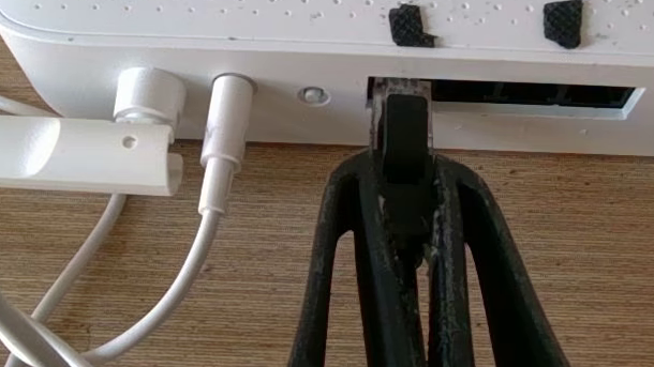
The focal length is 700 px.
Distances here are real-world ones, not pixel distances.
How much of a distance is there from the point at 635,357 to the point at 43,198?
14.7cm

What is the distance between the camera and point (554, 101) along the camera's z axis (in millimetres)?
159

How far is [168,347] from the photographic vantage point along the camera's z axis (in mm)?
157

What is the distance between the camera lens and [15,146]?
13.9 cm

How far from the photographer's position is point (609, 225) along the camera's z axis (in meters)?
0.17

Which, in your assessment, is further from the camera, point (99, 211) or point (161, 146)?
point (99, 211)

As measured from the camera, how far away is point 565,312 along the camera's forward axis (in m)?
0.16

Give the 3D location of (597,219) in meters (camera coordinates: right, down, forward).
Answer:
(0.067, 0.009, 0.170)

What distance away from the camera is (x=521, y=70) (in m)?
0.14

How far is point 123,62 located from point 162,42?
0.037ft

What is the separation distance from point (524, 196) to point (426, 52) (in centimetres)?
5.3

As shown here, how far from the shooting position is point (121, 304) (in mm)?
162

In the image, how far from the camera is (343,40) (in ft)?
0.47

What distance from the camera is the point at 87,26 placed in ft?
0.48

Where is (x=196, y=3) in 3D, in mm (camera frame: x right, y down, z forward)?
(-28, -38, 149)

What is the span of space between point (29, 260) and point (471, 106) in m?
0.11

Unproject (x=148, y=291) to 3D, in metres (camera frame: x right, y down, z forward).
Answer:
(-0.042, 0.026, 0.164)

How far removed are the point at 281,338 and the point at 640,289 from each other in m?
0.09

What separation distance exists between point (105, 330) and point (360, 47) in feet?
0.28
